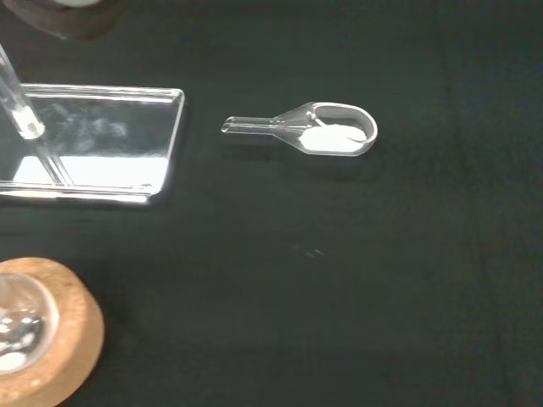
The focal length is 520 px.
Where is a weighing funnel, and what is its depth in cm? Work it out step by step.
Location: (292, 129)
Edges: (225, 122), (378, 132)
Apparent size = √((378 − 225)² + (132 − 122)²) = 153 px
Real size ≈ 10.7 cm
Depth = focal length × real size ÷ apparent size = 520 × 10.7 ÷ 153 = 36.4 cm
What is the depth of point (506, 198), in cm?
33.3
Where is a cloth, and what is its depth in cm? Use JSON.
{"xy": [382, 280], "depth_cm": 30.4}
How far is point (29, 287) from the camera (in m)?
0.263
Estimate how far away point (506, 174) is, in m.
0.344
